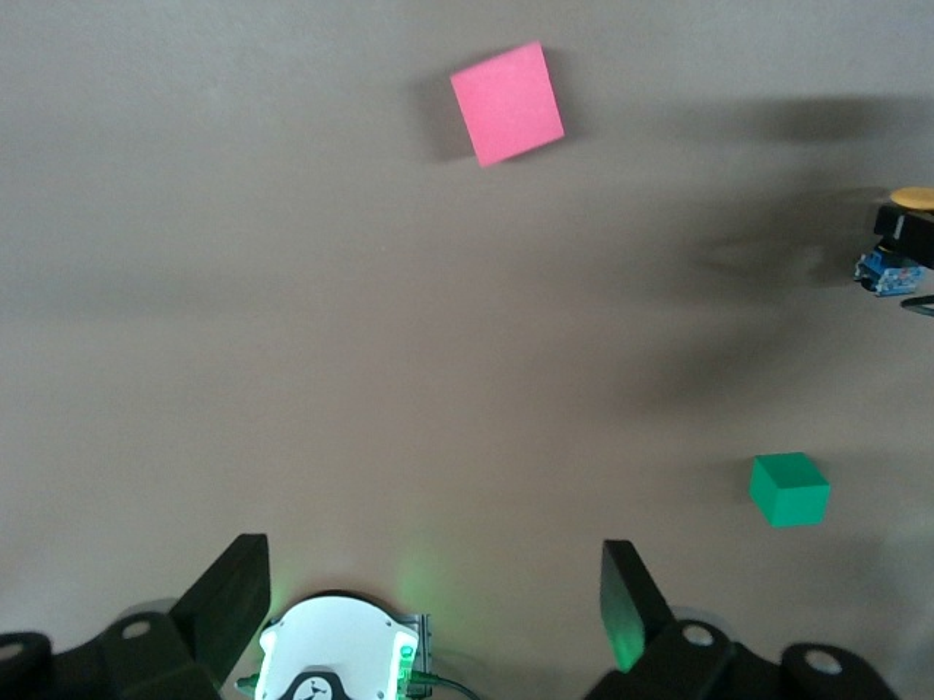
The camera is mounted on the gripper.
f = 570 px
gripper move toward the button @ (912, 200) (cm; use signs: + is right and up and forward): +32, +15, +25
